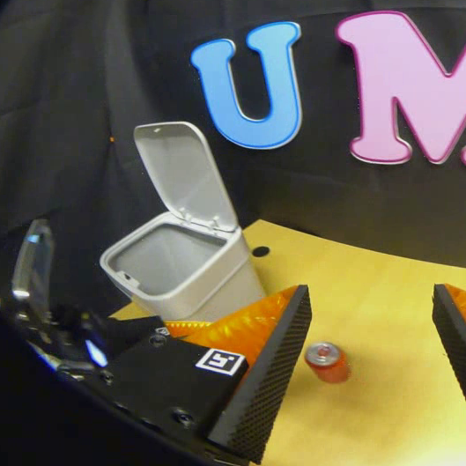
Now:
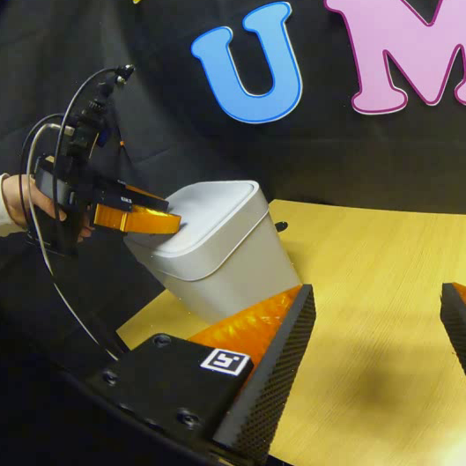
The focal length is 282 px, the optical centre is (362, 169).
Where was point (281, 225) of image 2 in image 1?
[262, 250]
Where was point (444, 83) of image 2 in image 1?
[453, 142]
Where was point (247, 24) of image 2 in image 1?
[252, 41]
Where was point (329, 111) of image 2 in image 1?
[325, 148]
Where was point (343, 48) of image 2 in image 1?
[349, 86]
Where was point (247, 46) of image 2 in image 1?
[248, 65]
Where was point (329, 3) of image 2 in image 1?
[341, 32]
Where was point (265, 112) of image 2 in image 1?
[259, 138]
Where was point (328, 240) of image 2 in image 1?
[312, 269]
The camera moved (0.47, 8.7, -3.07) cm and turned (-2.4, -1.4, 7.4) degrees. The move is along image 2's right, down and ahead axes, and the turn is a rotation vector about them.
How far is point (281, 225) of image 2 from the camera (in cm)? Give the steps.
Same point in image 1: (262, 250)
Lens distortion: too large to triangulate
Depth by eye ≈ 84.0 cm
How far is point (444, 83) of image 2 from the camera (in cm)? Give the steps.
Same point in image 1: (453, 142)
Lens distortion: too large to triangulate
Depth by eye ≈ 49.9 cm
